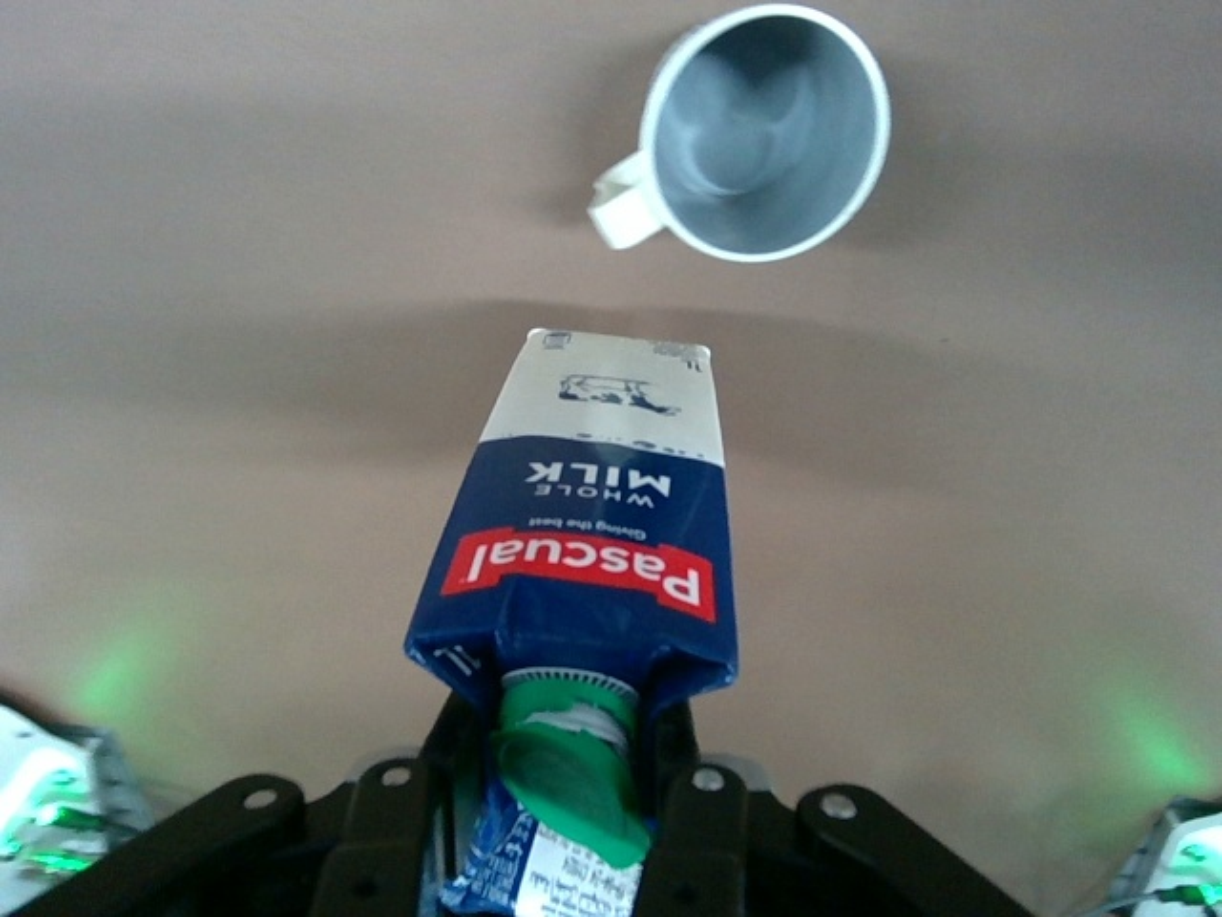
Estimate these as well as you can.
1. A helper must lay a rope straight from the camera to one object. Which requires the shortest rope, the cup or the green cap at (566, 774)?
the green cap
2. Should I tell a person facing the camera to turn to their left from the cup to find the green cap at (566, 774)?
no
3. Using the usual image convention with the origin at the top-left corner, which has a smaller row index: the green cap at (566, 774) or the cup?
the cup
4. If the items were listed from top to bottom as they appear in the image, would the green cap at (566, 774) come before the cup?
no
